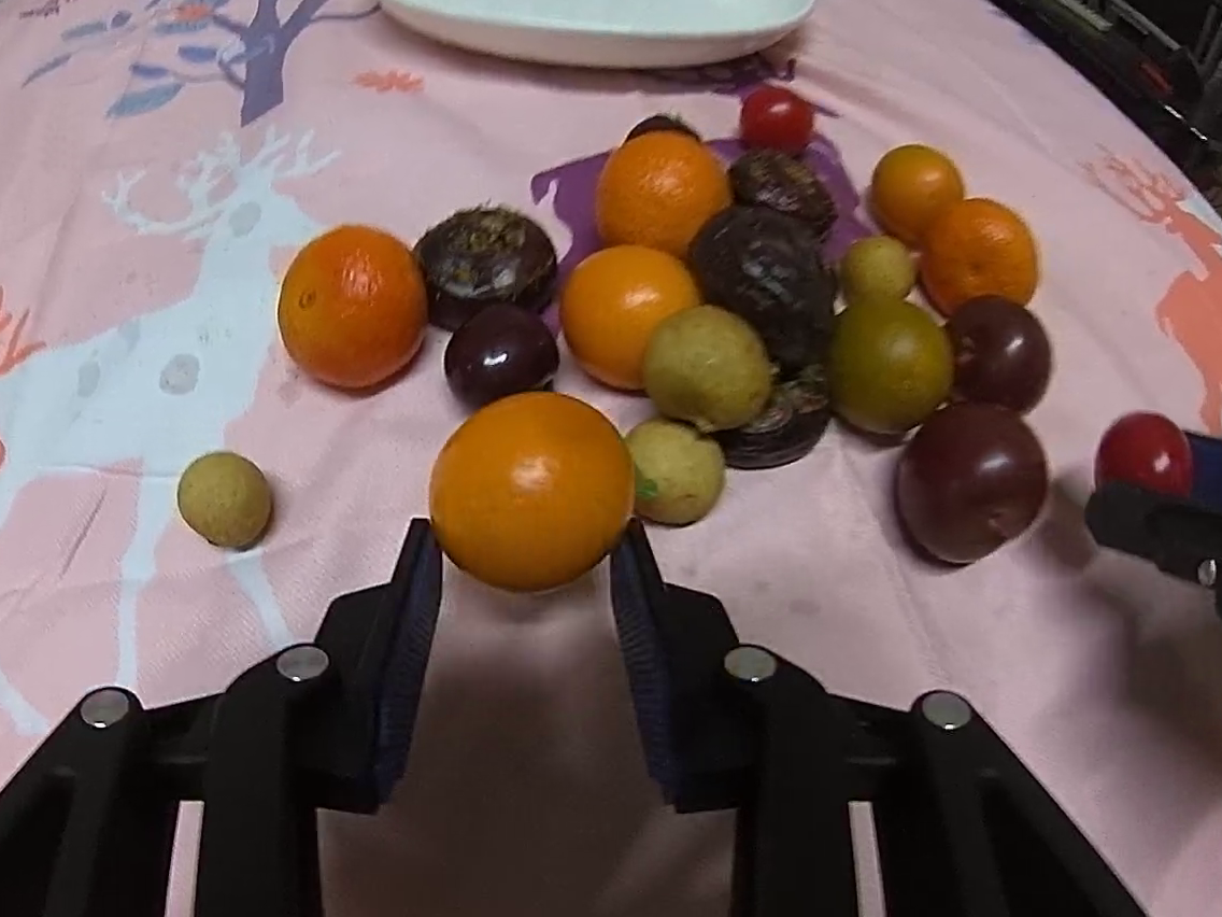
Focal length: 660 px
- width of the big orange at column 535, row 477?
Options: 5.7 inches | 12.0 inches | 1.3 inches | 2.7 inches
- 1.3 inches
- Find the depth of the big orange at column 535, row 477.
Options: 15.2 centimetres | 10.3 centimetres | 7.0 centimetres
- 10.3 centimetres
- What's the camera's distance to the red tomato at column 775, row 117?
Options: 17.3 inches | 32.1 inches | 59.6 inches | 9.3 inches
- 9.3 inches
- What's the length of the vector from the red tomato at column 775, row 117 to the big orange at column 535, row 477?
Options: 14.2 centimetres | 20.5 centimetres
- 20.5 centimetres
